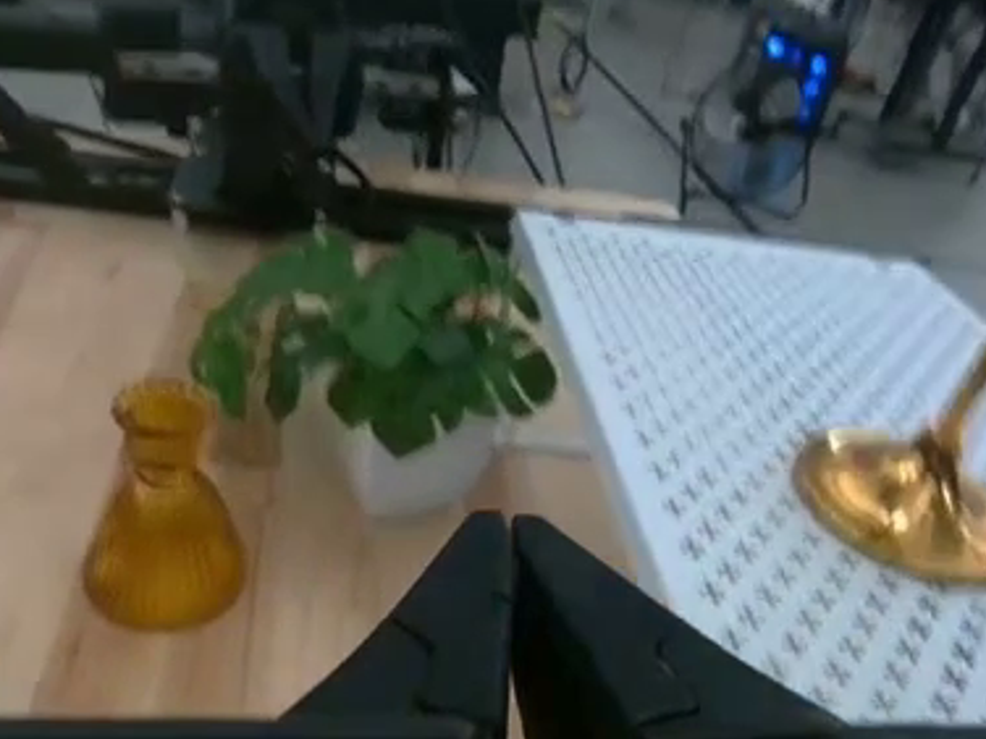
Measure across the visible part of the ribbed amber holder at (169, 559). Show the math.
Actual size ≈ 10.2 cm
Opposite edges: (165, 381), (165, 627)
Size in the image = 627 − 381 = 246 px
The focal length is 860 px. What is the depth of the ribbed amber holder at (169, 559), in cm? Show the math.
Distance = focal length × actual size / size in the image = 860 × 10.2 / 246 = 35.7 cm
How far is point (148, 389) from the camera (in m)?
0.33
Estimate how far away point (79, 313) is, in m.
0.54
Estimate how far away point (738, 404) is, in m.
0.30
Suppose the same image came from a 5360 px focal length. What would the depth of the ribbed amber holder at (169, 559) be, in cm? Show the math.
Distance = focal length × actual size / size in the image = 5360 × 10.2 / 246 = 222.2 cm
